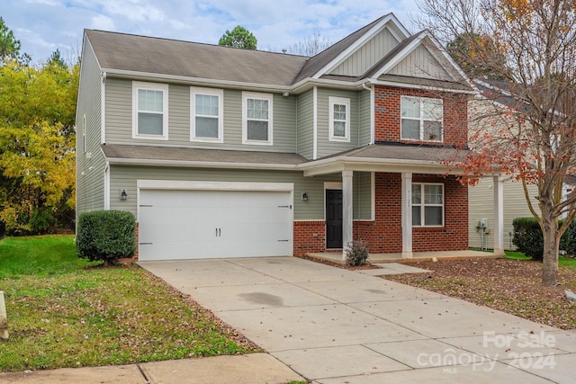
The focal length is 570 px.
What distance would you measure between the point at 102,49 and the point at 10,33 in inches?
985

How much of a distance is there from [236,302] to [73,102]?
2254 centimetres

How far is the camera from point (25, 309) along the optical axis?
27.2 feet

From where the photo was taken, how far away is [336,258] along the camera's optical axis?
15711 mm

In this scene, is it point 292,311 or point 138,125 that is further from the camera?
point 138,125

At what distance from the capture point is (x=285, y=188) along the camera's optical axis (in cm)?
1734

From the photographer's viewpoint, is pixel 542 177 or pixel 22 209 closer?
pixel 542 177

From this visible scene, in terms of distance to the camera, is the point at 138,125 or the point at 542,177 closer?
the point at 542,177

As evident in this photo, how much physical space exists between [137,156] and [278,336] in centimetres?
904

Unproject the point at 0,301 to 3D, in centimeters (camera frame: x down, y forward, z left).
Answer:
(128, 661, 334)

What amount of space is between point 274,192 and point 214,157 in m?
2.21

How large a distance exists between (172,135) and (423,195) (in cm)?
808

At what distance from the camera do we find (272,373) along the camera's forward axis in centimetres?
591

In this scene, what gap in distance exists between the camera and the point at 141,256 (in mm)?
15648

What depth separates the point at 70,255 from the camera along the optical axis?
59.8 ft

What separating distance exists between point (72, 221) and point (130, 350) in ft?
86.3

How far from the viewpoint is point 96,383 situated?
5.35 meters

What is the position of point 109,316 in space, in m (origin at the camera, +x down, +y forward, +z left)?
(1.78, 8.12, 2.56)

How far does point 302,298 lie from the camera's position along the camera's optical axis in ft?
33.9

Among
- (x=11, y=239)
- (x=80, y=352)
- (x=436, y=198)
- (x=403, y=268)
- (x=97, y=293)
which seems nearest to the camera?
(x=80, y=352)

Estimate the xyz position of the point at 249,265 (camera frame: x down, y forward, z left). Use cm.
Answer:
(194, 1492, 100)

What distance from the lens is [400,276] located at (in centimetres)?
1318

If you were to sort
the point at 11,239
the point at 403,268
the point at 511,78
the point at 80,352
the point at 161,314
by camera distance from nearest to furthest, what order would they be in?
the point at 80,352
the point at 161,314
the point at 511,78
the point at 403,268
the point at 11,239
